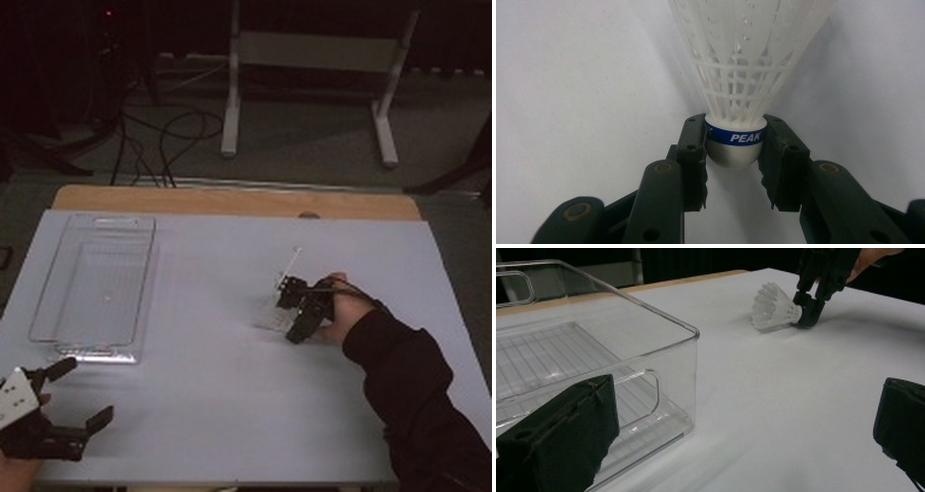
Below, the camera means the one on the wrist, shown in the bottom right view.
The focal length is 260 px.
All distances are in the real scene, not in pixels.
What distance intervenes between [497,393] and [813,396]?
0.911 ft

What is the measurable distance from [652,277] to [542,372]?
1.744 meters

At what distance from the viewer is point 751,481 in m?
0.165

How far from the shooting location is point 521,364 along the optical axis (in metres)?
0.265

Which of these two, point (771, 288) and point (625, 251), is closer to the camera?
point (771, 288)

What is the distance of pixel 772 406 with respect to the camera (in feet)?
0.744

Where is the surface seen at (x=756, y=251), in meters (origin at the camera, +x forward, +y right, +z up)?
(1.187, 0.205, 0.532)

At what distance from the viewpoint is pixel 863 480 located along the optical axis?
168mm

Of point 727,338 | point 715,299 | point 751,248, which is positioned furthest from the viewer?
point 751,248

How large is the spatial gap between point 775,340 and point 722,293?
20.3cm

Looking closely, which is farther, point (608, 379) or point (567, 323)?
point (567, 323)

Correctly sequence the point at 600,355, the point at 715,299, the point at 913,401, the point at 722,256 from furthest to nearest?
1. the point at 722,256
2. the point at 715,299
3. the point at 600,355
4. the point at 913,401

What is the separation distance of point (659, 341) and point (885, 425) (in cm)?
15.6

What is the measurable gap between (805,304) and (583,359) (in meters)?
0.301

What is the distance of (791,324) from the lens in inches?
15.24

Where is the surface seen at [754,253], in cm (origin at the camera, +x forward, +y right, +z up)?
(119.5, 20.1, 53.0)

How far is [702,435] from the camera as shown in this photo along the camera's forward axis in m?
0.195

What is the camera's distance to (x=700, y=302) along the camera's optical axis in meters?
0.455

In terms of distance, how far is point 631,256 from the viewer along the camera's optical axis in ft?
5.906

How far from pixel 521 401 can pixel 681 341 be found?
0.081 meters

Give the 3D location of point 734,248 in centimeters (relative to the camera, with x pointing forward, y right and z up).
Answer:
(134.8, 12.1, 62.0)

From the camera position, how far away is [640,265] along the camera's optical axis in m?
1.844
